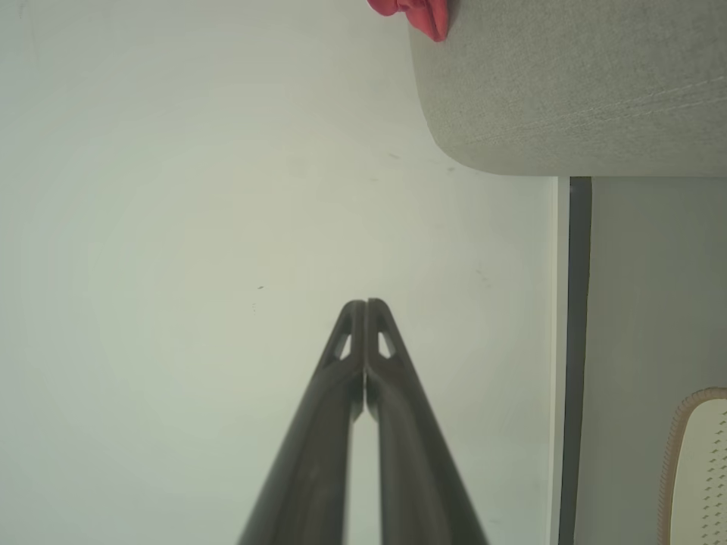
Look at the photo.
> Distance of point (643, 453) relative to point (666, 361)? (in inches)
approx. 7.3in
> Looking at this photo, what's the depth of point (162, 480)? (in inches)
approx. 26.6in
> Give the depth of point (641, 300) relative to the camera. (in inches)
approx. 21.6in
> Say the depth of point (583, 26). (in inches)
approx. 6.6in
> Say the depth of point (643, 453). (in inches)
approx. 23.0in
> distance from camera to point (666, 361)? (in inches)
approx. 20.3in
